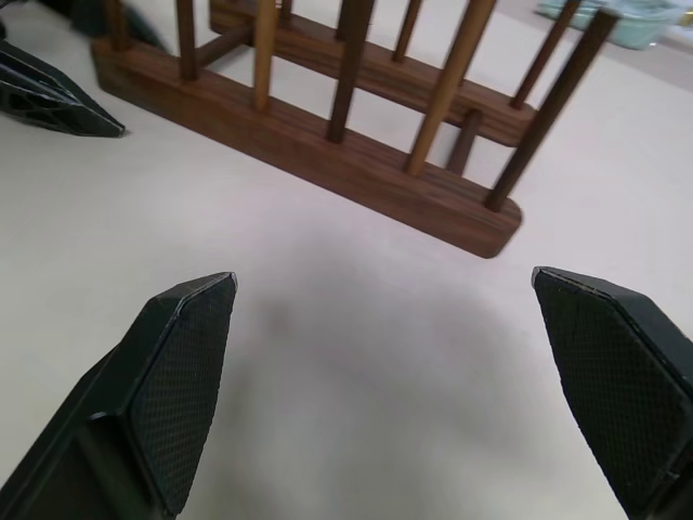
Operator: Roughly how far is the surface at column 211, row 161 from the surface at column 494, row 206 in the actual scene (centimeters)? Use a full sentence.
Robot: The surface at column 211, row 161 and the surface at column 494, row 206 sit about 12.4 cm from each other.
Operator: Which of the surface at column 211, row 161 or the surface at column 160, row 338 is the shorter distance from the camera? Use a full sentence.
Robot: Of the surface at column 211, row 161 and the surface at column 160, row 338, the camera is closer to the surface at column 160, row 338.
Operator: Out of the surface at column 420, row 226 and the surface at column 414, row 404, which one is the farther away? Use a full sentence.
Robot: Of the surface at column 420, row 226 and the surface at column 414, row 404, the one with the larger depth is the surface at column 420, row 226.
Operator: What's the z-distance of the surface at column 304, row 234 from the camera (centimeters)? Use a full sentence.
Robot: The image puts the surface at column 304, row 234 at a depth of 17.3 cm.
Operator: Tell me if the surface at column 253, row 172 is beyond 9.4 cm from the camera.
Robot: yes
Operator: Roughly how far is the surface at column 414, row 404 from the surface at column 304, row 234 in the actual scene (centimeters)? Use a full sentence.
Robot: As the crow flies, the surface at column 414, row 404 to the surface at column 304, row 234 is 7.8 cm.
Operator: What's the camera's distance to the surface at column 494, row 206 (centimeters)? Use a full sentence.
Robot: The camera is separated from the surface at column 494, row 206 by 17.4 cm.
